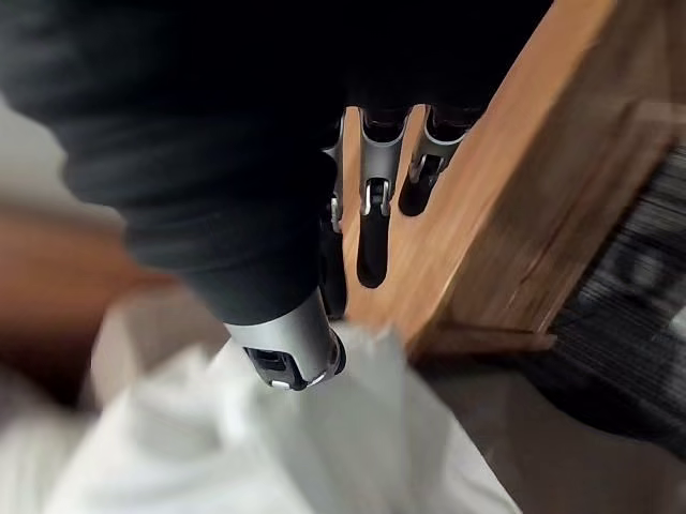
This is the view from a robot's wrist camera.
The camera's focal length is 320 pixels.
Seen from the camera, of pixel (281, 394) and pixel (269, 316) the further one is pixel (281, 394).
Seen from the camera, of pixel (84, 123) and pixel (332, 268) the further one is pixel (332, 268).
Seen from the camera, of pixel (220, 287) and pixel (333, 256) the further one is pixel (333, 256).
